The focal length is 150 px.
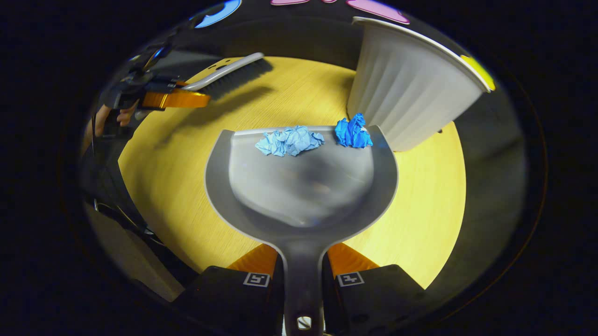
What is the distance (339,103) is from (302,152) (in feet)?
0.563

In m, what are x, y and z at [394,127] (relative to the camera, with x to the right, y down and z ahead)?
(0.128, -0.069, 0.166)

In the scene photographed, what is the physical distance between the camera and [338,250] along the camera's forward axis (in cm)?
10.2

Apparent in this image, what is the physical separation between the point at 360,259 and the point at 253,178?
0.149 meters

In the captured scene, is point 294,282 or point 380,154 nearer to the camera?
point 294,282

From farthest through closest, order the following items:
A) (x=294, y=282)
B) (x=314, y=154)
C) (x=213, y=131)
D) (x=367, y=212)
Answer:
(x=213, y=131) > (x=314, y=154) > (x=367, y=212) > (x=294, y=282)

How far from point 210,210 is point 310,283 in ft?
0.617

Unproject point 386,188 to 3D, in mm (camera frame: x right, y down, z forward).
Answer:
(86, 20, 132)

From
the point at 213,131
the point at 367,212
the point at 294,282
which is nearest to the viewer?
the point at 294,282

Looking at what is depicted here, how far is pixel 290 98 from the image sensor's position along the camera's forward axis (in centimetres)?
27.2

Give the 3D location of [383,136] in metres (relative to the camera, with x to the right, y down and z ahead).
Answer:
(0.098, -0.047, 0.152)

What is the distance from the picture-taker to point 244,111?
26.4 cm

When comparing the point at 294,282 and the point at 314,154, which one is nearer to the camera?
the point at 294,282

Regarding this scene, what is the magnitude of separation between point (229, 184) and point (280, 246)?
10.8 centimetres

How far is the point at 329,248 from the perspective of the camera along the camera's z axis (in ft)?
0.343

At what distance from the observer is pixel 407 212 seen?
6.95 inches

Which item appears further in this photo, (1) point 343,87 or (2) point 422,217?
(1) point 343,87

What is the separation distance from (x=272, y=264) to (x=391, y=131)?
22.3cm

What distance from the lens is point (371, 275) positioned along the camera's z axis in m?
0.057

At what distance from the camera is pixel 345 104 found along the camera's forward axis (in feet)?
0.862

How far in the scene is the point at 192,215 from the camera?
187 millimetres

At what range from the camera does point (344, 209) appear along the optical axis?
154 mm

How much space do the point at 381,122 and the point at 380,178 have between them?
3.77 inches
